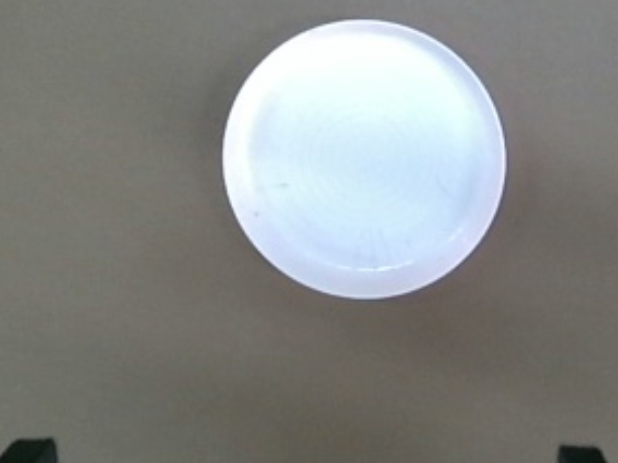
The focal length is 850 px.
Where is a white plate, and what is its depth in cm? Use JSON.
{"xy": [363, 156], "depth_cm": 56.2}
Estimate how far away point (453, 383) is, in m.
0.591
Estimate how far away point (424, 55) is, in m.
0.542
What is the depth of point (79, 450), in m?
0.623
